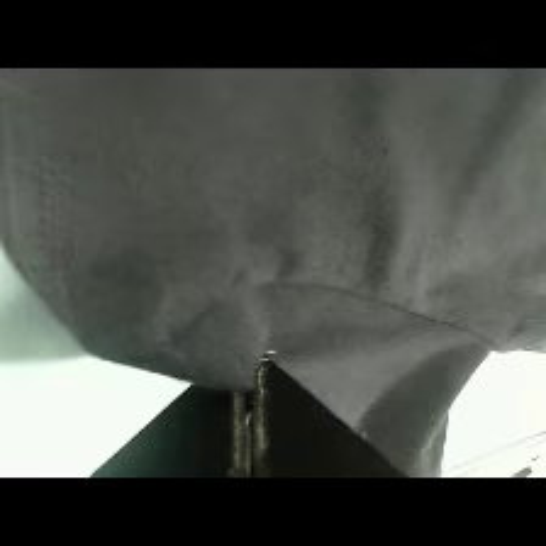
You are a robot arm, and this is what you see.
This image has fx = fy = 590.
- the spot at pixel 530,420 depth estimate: 40.6 centimeters
